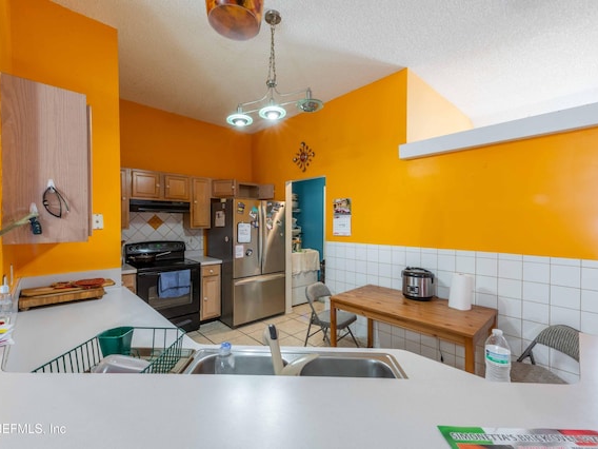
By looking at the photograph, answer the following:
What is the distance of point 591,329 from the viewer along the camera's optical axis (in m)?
1.83

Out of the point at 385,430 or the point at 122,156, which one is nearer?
the point at 385,430

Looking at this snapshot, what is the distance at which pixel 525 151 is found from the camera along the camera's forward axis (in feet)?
6.81

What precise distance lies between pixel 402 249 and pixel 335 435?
7.70 feet

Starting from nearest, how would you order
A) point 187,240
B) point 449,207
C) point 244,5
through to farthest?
point 244,5, point 449,207, point 187,240

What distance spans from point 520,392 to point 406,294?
171 centimetres

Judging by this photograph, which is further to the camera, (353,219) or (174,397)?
(353,219)

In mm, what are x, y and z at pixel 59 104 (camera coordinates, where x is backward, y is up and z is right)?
(-1323, 619, -1241)

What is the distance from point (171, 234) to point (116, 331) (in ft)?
8.79

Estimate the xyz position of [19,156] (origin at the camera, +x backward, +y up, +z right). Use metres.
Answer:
(-1.24, 0.33, -1.37)

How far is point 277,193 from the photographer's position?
4.01 meters

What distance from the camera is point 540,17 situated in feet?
6.46

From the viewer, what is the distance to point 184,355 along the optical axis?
3.22 feet

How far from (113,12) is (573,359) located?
398cm

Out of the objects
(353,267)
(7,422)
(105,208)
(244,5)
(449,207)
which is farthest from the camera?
(353,267)

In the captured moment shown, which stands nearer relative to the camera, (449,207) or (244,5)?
(244,5)

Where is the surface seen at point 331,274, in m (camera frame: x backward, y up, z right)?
(-3.29, -0.61, 0.39)

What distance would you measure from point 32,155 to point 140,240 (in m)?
2.23

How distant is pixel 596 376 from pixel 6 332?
1.97 metres

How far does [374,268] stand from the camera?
9.45 ft

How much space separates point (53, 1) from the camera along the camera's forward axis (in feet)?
5.77

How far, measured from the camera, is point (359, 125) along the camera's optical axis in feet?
9.86

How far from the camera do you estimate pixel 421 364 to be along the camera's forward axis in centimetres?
97
